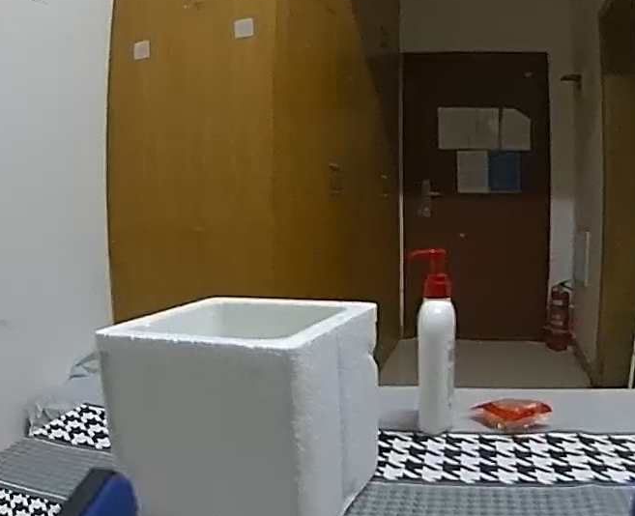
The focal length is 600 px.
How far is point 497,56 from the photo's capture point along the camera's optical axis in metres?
3.911

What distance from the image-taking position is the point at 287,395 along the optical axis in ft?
1.223

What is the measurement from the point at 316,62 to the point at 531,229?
242.1 centimetres

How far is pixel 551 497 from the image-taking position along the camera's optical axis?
1.491 feet

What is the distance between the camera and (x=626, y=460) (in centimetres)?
50.8

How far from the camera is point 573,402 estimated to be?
0.682m

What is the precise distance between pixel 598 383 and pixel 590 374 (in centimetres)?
18.7

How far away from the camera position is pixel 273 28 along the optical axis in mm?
1692

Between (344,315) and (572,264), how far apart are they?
3818 mm

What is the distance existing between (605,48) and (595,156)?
645 millimetres

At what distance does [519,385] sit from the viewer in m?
3.060

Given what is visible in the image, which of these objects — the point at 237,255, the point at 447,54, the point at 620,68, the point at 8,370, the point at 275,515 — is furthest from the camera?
the point at 447,54

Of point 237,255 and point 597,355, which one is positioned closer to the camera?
point 237,255

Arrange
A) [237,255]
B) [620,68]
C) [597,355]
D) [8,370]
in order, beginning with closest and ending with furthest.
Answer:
[8,370] < [237,255] < [620,68] < [597,355]

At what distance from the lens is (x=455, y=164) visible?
160.05 inches

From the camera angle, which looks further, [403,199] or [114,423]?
[403,199]

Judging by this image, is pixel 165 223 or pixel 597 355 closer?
pixel 165 223

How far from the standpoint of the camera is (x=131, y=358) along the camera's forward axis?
42.0cm

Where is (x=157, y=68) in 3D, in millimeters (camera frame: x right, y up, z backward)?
(-526, 615, -1806)

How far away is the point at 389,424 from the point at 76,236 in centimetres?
138.1

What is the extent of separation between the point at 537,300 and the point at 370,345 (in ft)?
12.428

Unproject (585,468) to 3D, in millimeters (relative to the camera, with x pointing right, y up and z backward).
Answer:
(256, -202, -504)

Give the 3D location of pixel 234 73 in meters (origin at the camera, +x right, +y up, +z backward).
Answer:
(-0.260, 0.560, -1.736)
